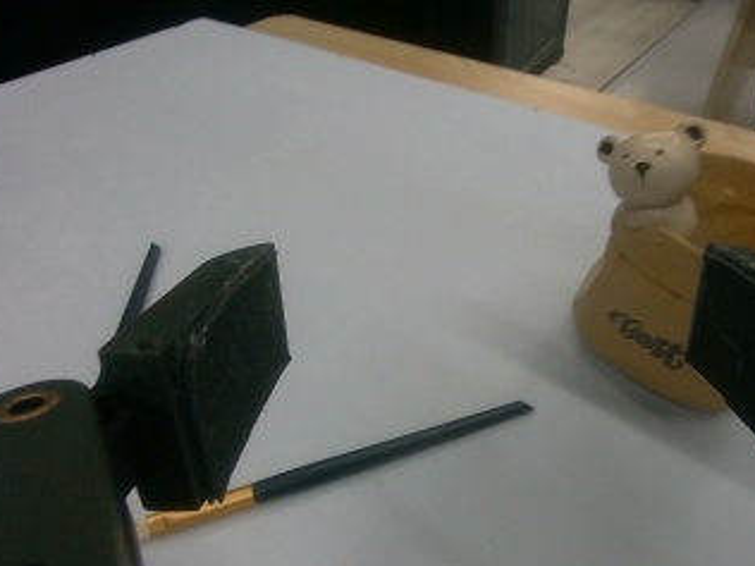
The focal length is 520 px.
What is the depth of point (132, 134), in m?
0.374
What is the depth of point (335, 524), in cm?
18.0
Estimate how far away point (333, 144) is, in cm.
36.4
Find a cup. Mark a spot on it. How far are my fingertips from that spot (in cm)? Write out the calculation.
Where the fingertips would meet: at (491, 316), depth ≈ 11.2 cm
Cup: at (636, 311), depth ≈ 19.2 cm
Forward = object depth - fingertip depth = 19.2 - 11.2 = 8.0 cm
Right of the fingertips ≈ 6.0 cm
Down from the fingertips ≈ 0.3 cm
Straight-line distance = sqrt(forward^2 + right^2 + down^2) = sqrt(8.0^2 + 6.0^2 + 0.3^2) = 10.0 cm
